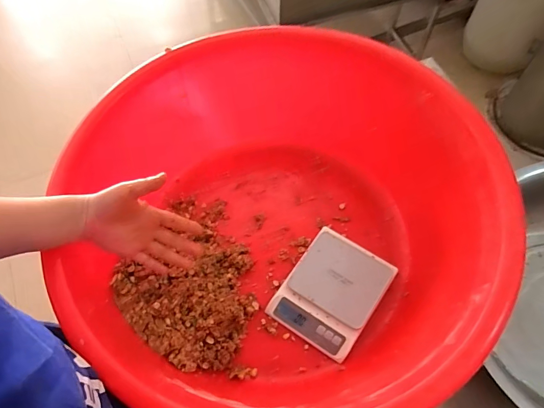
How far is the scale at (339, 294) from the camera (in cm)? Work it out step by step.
Opposite edges: (360, 246), (303, 339)
Actual span ~ 18.3 cm
Span in pixels = sqrt((360 - 303)**2 + (339 - 246)**2) = 109 px
Focal length ~ 370 px
Distance from the camera = focal length * actual span / span in pixels = 370 * 18.3 / 109 = 62.1 cm
